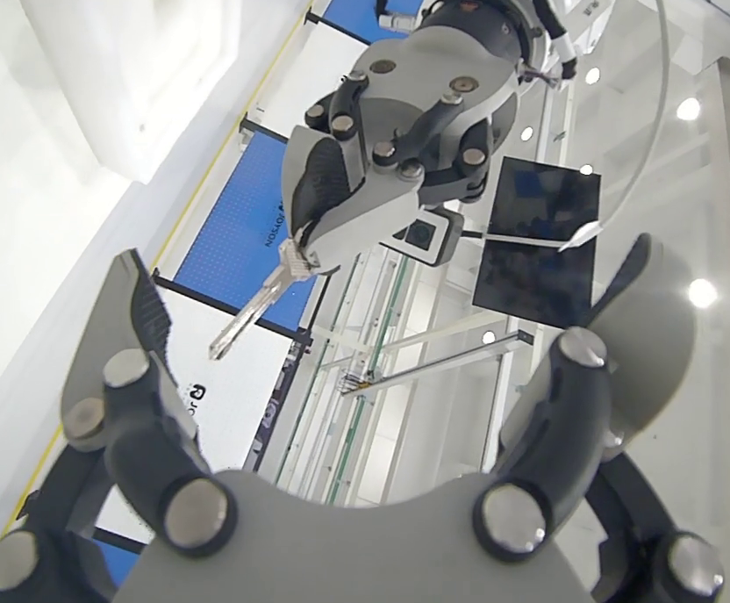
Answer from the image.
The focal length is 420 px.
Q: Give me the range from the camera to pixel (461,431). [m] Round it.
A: approximately 4.74 m
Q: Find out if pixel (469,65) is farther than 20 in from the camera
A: no
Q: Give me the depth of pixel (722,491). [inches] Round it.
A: approximately 102 in
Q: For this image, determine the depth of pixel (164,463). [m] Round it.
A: approximately 0.07 m
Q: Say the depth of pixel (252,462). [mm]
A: approximately 2938 mm
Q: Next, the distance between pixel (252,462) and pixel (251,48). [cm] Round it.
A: approximately 276 cm
